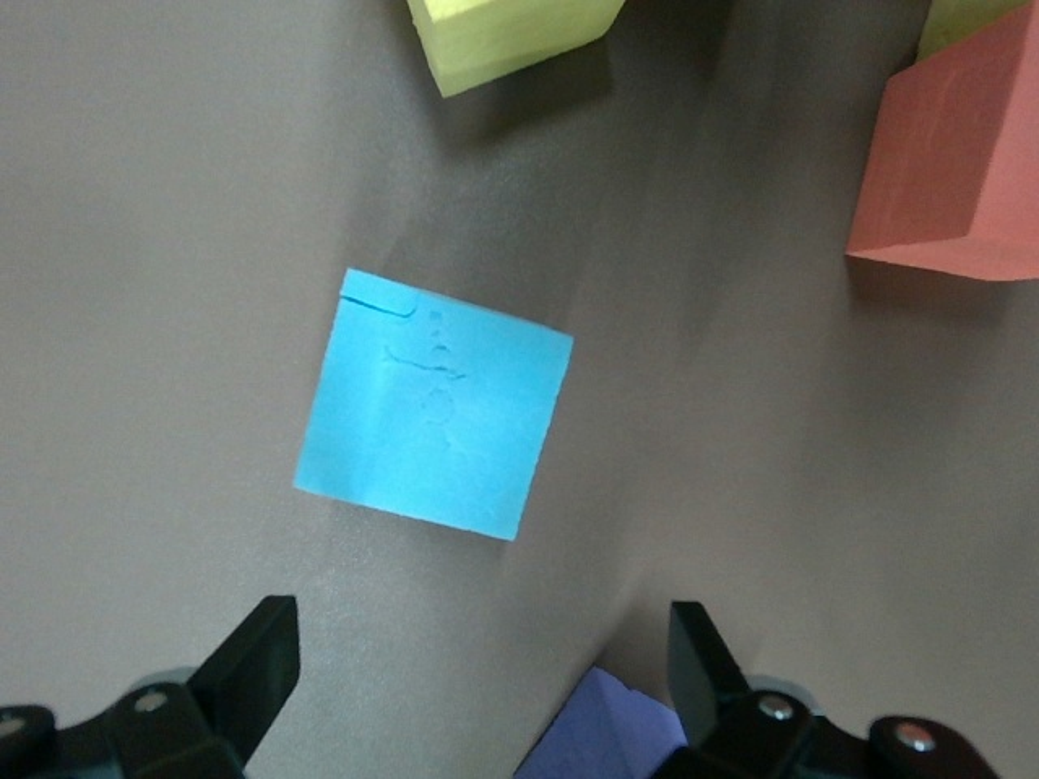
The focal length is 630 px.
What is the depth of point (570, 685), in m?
0.246
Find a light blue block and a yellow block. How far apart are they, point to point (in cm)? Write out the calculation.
Light blue block: pixel (439, 388), depth ~ 16.5 cm
Yellow block: pixel (478, 41), depth ~ 17.1 cm
Offset in the image plane ~ 9.6 cm
Depth offset = 17.1 - 16.5 = 0.6 cm
Straight-line distance = sqrt(offset in the image plane**2 + depth offset**2) = sqrt(9.6**2 + 0.6**2) = 9.6 cm
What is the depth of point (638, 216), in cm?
22.0
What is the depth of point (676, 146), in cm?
21.8
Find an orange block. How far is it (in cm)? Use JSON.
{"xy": [950, 187], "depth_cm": 18.2}
